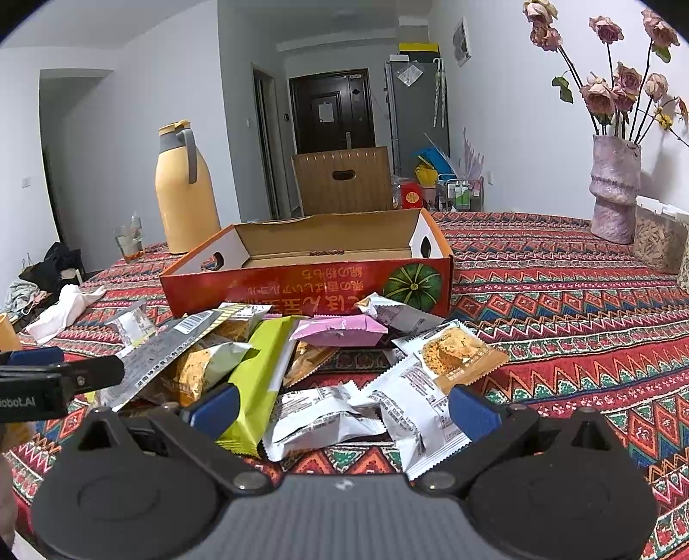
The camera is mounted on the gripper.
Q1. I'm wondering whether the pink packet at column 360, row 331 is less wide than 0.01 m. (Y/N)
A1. N

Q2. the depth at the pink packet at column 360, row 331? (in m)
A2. 0.242

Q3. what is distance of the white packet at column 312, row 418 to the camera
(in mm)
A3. 198

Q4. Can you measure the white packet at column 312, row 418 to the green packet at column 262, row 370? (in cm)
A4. 5.1

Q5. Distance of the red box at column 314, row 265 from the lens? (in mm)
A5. 299

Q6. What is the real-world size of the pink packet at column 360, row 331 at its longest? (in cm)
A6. 7.3

